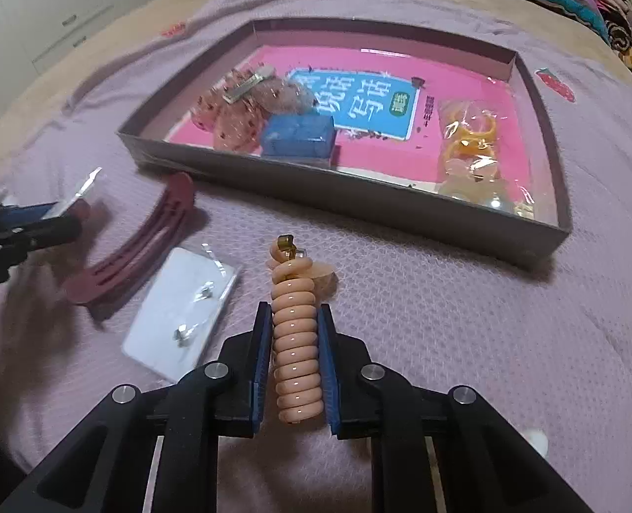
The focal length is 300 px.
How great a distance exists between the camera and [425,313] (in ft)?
0.443

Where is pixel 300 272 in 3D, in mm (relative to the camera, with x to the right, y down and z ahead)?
(-6, 7, 129)

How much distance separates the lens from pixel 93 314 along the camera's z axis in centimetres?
14.8

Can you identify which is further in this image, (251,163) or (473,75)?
(473,75)

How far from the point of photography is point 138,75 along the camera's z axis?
0.960 ft

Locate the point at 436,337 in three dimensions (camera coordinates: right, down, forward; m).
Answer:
(0.055, 0.038, 0.129)

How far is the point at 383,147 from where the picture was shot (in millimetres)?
192

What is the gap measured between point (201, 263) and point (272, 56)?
262 millimetres

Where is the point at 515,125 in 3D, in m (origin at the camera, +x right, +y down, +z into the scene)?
(0.170, -0.105, 0.197)

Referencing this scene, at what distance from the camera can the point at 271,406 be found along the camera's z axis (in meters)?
0.120

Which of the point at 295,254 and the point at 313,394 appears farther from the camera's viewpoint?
the point at 295,254

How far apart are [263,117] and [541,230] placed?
0.627 feet

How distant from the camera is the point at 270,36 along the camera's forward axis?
0.287 m

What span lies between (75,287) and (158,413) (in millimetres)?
130

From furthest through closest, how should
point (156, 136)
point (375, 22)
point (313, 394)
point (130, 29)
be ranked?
1. point (130, 29)
2. point (375, 22)
3. point (156, 136)
4. point (313, 394)

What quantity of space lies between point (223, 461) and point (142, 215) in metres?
0.161

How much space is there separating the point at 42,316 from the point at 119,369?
9.4cm

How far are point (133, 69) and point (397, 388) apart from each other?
448mm

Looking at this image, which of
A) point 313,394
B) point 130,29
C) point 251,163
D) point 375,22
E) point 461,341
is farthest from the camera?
point 130,29

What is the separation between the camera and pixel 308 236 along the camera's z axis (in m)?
0.162

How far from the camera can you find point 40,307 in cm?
15.2

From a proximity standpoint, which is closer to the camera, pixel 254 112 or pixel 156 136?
pixel 254 112

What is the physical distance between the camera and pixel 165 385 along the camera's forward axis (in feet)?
0.409
